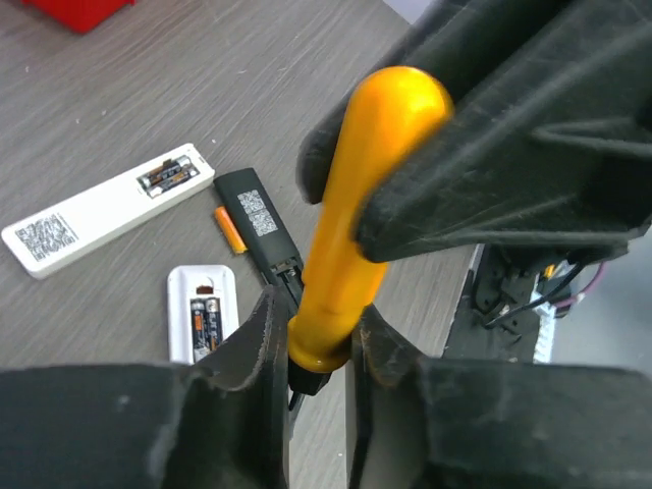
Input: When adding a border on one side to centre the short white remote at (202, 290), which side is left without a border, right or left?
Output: Right
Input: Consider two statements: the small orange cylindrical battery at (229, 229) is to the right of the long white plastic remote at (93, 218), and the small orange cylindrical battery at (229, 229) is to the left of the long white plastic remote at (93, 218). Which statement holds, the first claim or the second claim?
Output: The first claim
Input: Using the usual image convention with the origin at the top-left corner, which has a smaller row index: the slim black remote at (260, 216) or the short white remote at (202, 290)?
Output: The slim black remote
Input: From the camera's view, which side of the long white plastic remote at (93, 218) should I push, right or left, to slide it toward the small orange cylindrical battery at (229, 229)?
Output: Left
